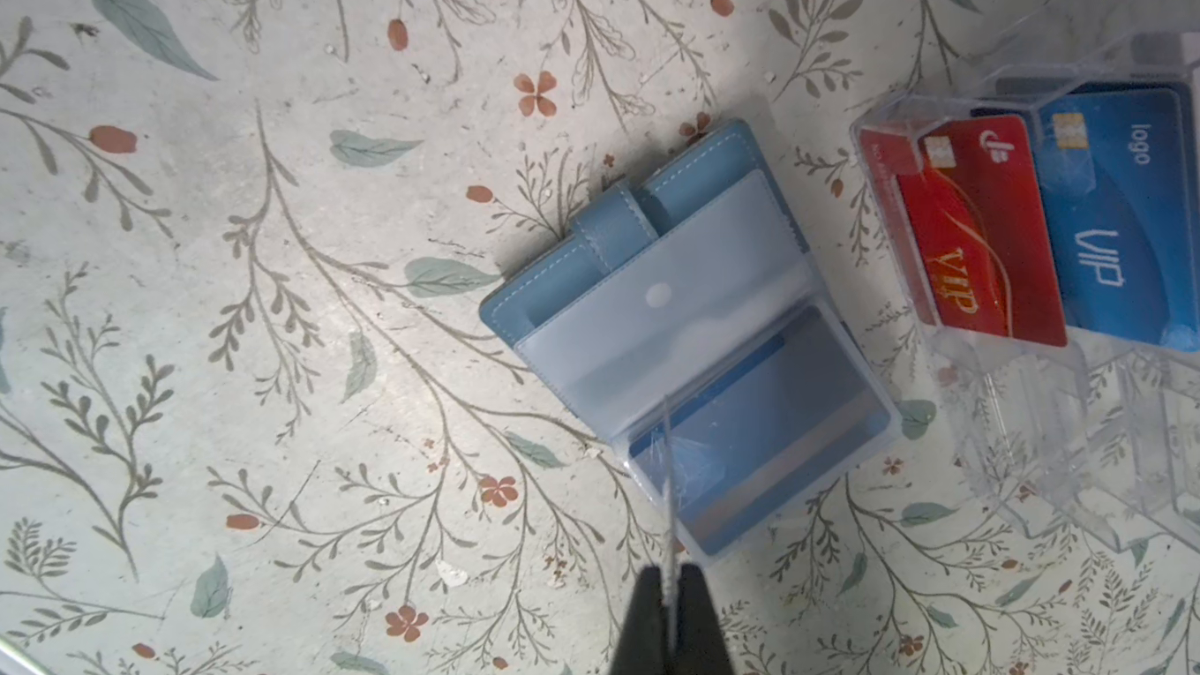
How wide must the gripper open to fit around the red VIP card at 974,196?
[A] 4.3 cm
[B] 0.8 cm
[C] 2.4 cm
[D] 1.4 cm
A
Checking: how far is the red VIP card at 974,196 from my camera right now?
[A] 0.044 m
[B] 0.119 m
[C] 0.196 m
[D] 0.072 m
C
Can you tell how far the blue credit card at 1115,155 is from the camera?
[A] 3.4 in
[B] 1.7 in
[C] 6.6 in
C
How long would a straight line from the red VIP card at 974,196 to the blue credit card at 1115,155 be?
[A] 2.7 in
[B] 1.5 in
B
